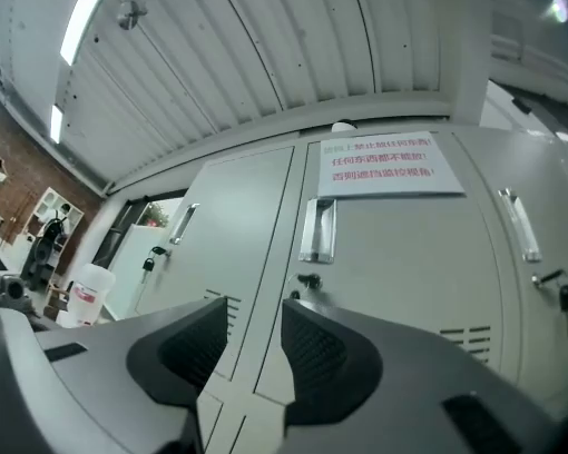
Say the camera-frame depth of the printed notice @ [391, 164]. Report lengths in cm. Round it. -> ~24cm
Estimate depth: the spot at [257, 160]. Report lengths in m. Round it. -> ~0.36m
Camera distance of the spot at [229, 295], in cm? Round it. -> ~21cm
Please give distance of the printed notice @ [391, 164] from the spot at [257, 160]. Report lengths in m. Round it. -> ~0.26m
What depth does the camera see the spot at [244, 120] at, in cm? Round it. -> ~134cm
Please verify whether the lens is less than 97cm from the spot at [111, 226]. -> no
